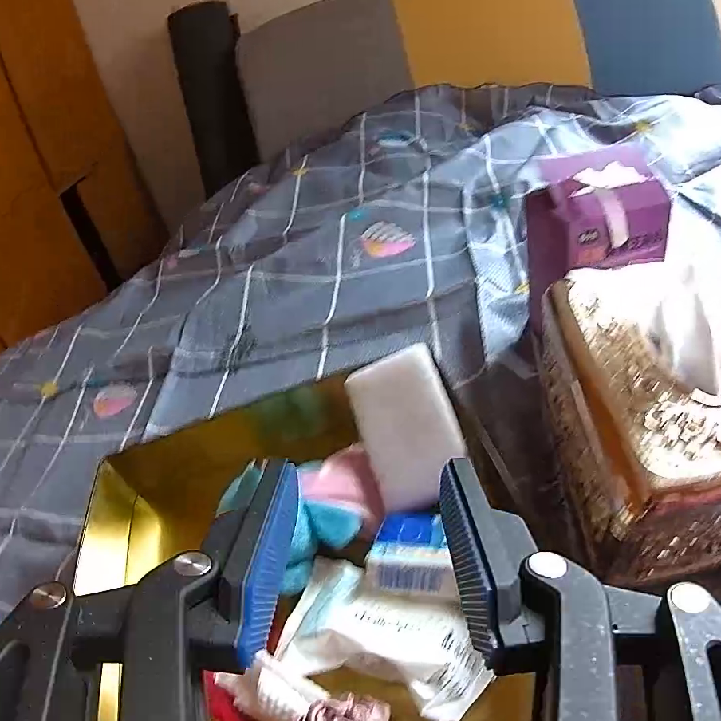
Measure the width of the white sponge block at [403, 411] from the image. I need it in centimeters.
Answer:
5.9
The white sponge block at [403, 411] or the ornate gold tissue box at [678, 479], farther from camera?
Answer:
white sponge block
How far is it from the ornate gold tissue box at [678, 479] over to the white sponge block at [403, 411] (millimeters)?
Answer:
171
